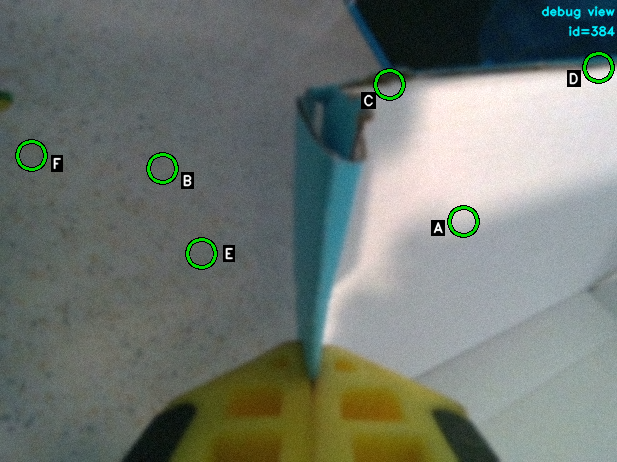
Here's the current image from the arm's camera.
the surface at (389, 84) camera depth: 7.8cm
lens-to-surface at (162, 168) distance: 24.0cm
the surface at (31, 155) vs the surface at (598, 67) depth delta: 8.1cm
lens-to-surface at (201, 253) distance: 23.4cm
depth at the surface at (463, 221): 11.8cm
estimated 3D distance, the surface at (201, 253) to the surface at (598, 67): 20.6cm
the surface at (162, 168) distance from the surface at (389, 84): 19.7cm
